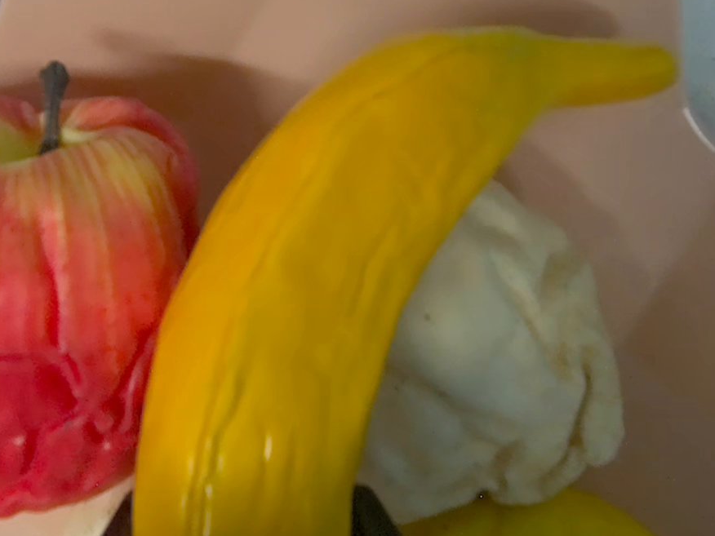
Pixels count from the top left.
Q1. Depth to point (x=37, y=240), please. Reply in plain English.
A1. Its depth is about 7.1cm.

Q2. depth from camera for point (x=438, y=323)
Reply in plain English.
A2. Somewhere near 9.6cm.

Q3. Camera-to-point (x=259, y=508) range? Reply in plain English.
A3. It's 6.9cm away.

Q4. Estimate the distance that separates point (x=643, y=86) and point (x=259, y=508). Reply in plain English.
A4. My estimate is 10.3cm.

